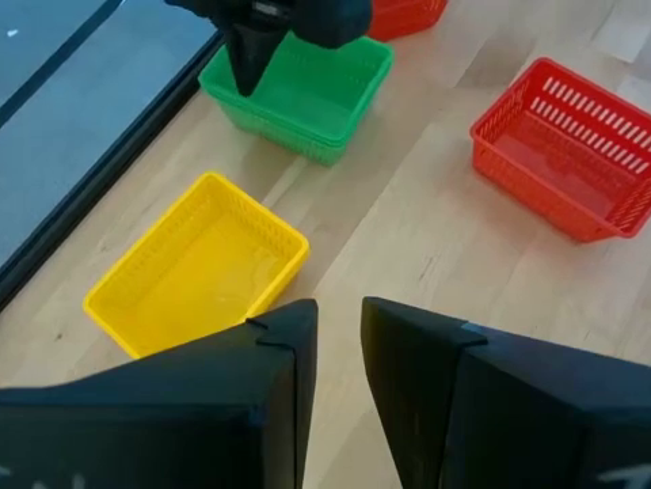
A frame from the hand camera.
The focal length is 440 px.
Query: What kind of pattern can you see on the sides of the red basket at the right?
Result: Its sides have rows of small slotted openings.
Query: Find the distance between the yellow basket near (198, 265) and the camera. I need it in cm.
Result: 38.7 centimeters
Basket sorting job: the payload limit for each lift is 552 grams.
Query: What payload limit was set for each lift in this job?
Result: The payload limit for each lift is 552 grams.
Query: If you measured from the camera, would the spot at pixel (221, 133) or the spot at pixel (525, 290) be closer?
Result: The spot at pixel (525, 290)
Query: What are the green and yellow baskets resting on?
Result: A light wooden surface
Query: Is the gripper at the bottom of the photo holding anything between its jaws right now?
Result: No, nothing
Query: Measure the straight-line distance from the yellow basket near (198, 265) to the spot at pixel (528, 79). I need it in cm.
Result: 36.1 centimeters
